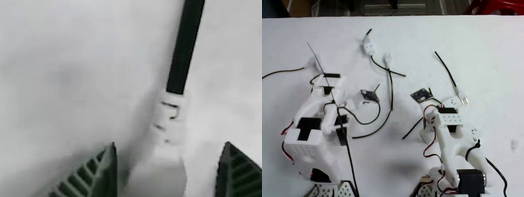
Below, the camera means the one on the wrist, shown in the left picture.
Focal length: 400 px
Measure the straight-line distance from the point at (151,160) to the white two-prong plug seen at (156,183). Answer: 0.8 centimeters
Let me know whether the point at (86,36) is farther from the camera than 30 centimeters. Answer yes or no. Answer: no
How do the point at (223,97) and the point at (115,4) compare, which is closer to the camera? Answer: the point at (115,4)
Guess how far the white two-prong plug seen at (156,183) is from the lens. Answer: 12.9 centimeters
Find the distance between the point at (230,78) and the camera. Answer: 13.8 centimeters
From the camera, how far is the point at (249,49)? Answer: 13.4 centimeters
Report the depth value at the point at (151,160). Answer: 12.8 centimeters
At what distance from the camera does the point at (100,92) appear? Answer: 12.1 centimeters
